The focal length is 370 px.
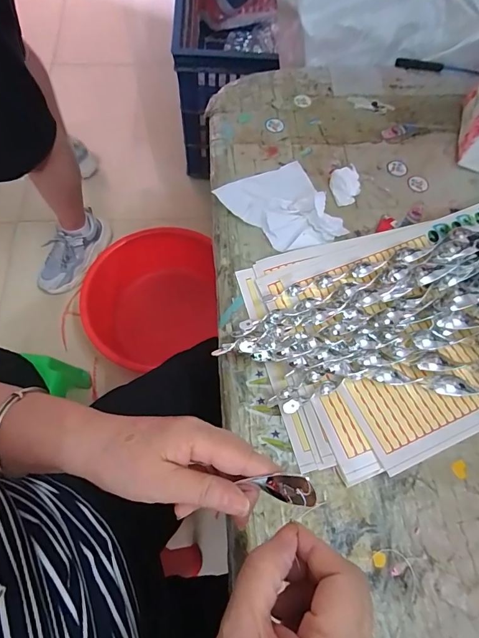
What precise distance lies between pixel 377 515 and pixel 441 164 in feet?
1.478

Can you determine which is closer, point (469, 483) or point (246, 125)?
point (469, 483)

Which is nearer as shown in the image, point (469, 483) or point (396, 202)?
point (469, 483)

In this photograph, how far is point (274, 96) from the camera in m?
0.553

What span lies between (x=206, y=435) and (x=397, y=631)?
0.776 feet

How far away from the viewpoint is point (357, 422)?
35.2 cm

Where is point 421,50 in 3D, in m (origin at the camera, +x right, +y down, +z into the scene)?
(0.281, -0.416, 0.585)

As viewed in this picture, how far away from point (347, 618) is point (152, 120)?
6.406 feet

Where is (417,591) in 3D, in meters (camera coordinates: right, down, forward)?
(0.148, 0.227, 0.310)

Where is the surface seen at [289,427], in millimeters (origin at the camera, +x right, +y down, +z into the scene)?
(48, 105, 360)

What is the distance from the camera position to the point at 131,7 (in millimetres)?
2010

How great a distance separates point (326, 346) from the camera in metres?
0.350

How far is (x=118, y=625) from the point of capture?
290 millimetres

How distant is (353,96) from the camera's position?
56.0cm

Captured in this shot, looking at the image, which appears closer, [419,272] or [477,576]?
[477,576]

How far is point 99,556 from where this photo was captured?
30.8cm

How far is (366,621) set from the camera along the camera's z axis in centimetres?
17.8

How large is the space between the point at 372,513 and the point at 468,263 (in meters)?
0.280

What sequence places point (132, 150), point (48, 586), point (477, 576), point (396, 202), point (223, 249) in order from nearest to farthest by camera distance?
point (48, 586) < point (477, 576) < point (223, 249) < point (396, 202) < point (132, 150)

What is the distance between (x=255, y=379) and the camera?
0.377 metres

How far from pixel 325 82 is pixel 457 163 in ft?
0.751

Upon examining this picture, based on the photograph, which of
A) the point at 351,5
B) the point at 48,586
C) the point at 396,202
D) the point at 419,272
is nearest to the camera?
the point at 48,586

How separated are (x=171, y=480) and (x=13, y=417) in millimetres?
119
